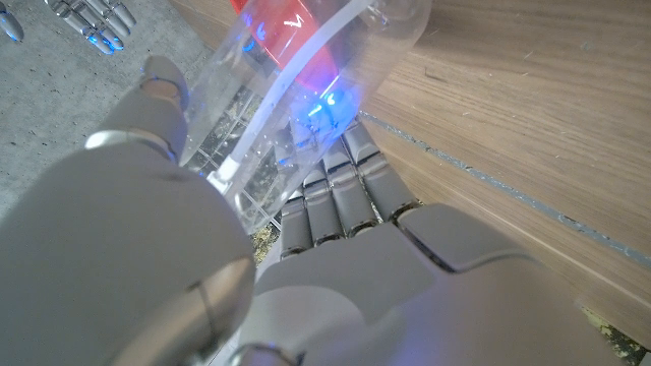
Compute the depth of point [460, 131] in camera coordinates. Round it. Looks like 27 cm.
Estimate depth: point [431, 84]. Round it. Depth: 24 cm.
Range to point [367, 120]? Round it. Depth: 42 cm.
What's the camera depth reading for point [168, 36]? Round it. About 78 cm.
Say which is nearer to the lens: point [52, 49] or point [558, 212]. Point [558, 212], it seems.
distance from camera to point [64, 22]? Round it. Point [64, 22] sits about 61 cm away.
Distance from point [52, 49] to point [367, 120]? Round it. About 86 cm.
